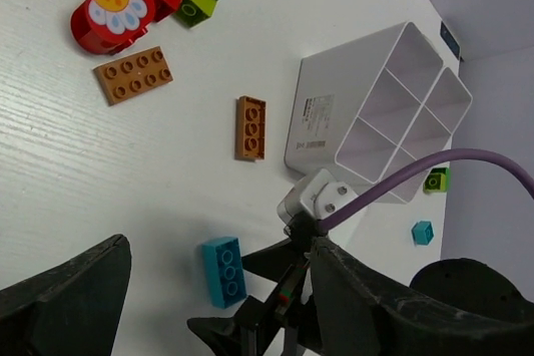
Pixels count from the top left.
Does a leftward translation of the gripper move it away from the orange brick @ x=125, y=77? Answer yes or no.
No
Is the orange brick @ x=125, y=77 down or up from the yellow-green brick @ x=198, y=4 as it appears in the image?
Down
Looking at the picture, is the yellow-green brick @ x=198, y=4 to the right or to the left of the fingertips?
Left
